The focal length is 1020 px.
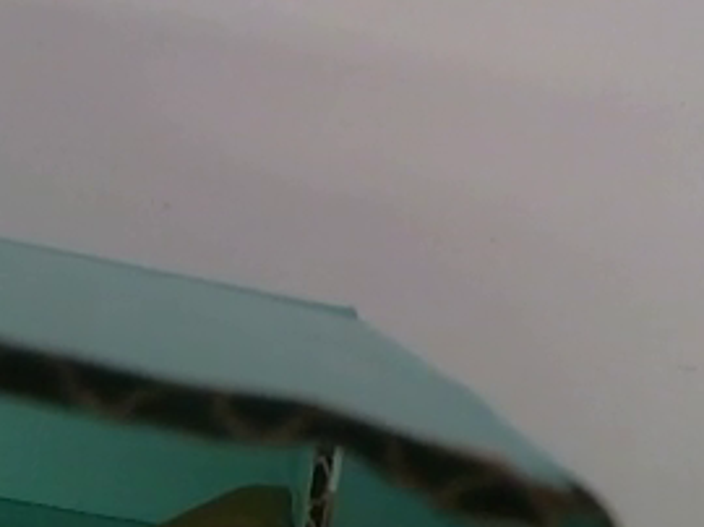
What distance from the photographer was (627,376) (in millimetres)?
203

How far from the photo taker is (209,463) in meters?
0.17

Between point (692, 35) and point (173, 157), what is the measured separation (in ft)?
0.43

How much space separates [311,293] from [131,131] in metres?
0.05

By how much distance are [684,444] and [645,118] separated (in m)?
0.08

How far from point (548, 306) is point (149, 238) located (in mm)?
81

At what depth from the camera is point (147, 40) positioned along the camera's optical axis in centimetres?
22.6

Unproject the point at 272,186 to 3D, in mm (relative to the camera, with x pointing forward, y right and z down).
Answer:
(213, -17, -16)

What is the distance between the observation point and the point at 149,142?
0.701 ft

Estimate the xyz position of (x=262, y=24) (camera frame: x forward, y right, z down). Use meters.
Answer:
(0.232, -0.021, -0.055)

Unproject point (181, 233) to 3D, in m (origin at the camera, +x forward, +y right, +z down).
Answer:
(0.205, -0.035, -0.006)

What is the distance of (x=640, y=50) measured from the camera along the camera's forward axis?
0.799 feet

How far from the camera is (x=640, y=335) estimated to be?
20.8cm

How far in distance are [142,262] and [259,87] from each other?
0.05 meters

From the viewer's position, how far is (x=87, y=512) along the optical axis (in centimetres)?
17.5

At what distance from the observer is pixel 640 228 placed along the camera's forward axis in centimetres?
21.9

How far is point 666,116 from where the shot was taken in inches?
9.25

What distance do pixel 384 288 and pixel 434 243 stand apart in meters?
0.01
